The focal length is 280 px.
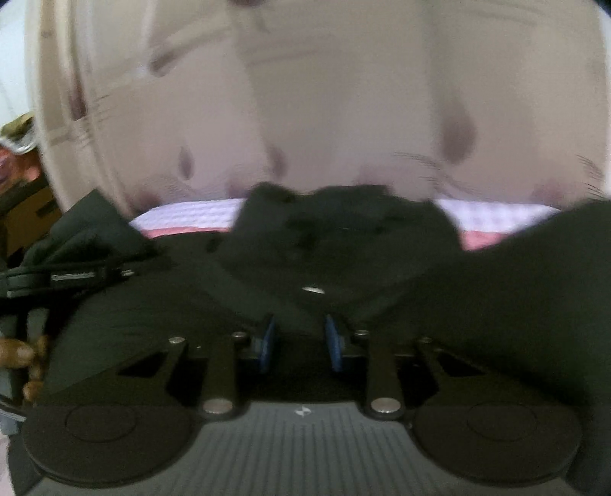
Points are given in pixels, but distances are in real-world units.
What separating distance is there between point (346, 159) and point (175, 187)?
0.407 meters

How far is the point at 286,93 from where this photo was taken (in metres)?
0.339

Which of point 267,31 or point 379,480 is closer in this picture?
point 379,480

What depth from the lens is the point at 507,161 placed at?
0.864 feet

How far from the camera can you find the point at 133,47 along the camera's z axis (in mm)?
379

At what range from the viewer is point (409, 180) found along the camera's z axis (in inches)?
13.88

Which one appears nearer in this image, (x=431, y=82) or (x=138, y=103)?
(x=431, y=82)

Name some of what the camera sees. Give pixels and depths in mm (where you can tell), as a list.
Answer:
- small silvery snap (312,290)
- pink-and-white cover (183,218): 504 mm

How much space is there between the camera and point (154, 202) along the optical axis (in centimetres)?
61.7

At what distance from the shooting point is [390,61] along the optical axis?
0.266 m

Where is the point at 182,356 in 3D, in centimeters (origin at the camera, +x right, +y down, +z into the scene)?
(-3.6, 3.1, 7.4)

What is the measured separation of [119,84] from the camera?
0.426m

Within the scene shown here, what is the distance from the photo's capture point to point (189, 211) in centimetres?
52.9

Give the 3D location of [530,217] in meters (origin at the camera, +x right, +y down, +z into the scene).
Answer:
(0.276, -0.043, 0.262)

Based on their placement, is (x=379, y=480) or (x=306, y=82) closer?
(x=379, y=480)

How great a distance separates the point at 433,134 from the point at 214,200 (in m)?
0.423

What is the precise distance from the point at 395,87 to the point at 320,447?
0.351 m

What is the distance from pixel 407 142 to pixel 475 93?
0.368 feet
